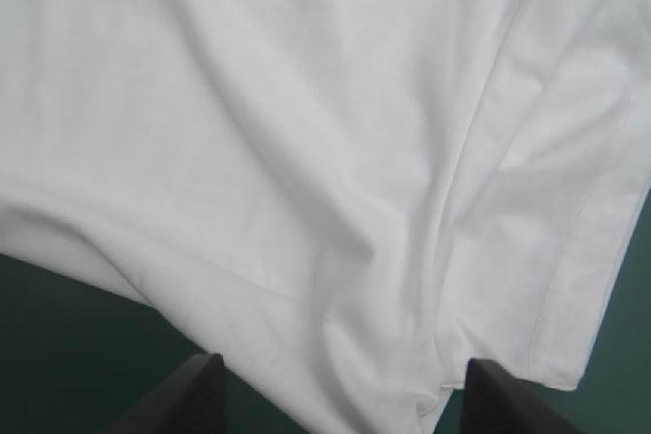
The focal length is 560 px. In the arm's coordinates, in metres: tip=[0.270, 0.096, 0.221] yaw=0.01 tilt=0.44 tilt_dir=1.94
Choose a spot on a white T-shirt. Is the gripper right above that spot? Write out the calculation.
White T-shirt: pixel (365, 195)
Spot straight below the gripper: (385, 338)
Gap right in the picture ≈ -0.010 m
Gap up in the picture ≈ 0.063 m
Picture right, in the arm's axes = (cos(yaw), sin(yaw)) = (cos(0.01), sin(0.01)) = (1.000, 0.010)
Picture up, in the arm's axes = (-sin(yaw), cos(yaw)) = (-0.010, 1.000)
Move = gap right × picture right + gap up × picture up = -0.010 × (1.000, 0.010) + 0.063 × (-0.010, 1.000) = (-0.011, 0.063) m
Goal = tip + move = (0.270, 0.096) + (-0.011, 0.063) = (0.259, 0.159) m
Distance to move = √((-0.011)² + 0.063²) = 0.064 m
Lined up (within 0.02 m)? 0.064 ≥ 0.02, so no
